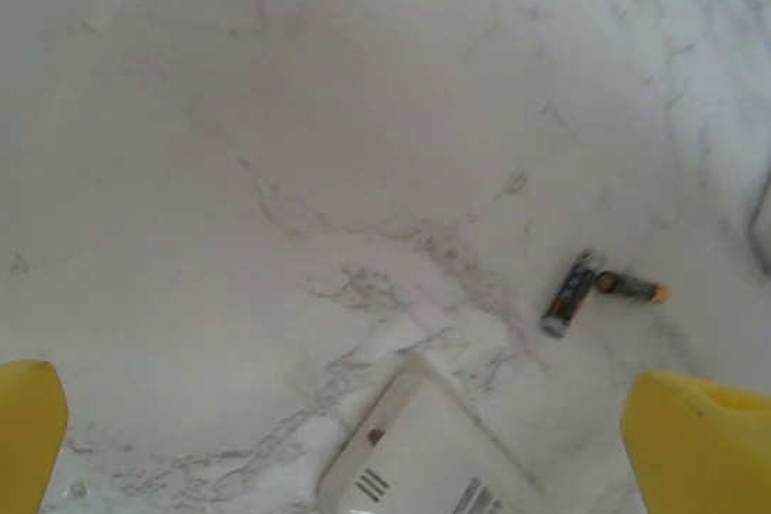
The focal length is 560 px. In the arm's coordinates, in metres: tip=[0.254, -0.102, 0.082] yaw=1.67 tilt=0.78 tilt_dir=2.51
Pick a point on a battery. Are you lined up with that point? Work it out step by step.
Battery: at (577, 284)
Spot straight below the gripper: (202, 334)
Gap right in the image: about 0.156 m
Gap up in the image: about 0.010 m
Image right, in the arm's axes = (cos(yaw), sin(yaw)) = (cos(1.67), sin(1.67)) = (-0.099, 0.995)
Image up, in the arm's axes = (-sin(yaw), cos(yaw)) = (-0.995, -0.099)
Move = gap right * image right + gap up * image up = 0.156 * (-0.099, 0.995) + 0.010 * (-0.995, -0.099) = (-0.025, 0.154) m
New position = tip + move = (0.254, -0.102) + (-0.025, 0.154) = (0.229, 0.052) m
Distance to move = sqrt((-0.025)^2 + 0.154^2) = 0.156 m
Lined up (within 0.02 m)? 0.156 >= 0.02, so no
